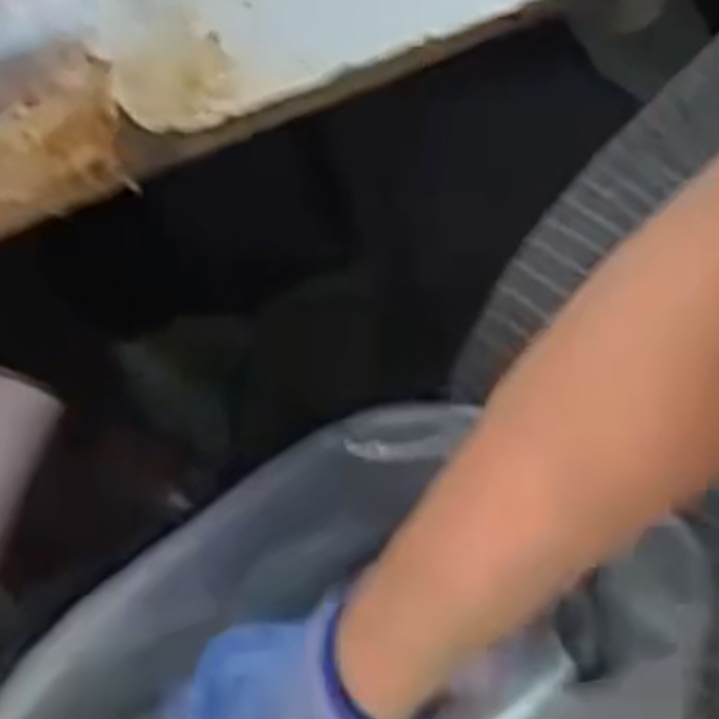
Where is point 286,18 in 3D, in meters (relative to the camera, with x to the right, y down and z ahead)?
(-0.042, -0.199, 0.770)

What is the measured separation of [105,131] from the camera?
483 mm

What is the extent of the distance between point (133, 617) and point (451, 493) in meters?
0.146

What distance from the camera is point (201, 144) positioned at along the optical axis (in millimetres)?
492

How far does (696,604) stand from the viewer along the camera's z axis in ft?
1.485

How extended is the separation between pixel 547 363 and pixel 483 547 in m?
0.055

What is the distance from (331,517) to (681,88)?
21.2 centimetres

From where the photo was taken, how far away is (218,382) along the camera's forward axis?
2.951ft

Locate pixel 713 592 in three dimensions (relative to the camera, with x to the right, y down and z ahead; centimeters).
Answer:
(11.6, 7.6, 45.6)

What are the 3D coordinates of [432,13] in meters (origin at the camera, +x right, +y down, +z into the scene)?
(0.045, -0.214, 0.821)

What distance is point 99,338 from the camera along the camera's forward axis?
2.878 feet

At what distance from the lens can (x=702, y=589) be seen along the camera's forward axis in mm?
455

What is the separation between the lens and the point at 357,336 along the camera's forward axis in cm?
79.1

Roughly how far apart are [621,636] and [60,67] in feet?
0.958

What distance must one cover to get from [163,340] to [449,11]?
27.5cm

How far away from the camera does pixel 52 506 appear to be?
74.2 cm

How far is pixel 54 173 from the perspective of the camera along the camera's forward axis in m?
0.482
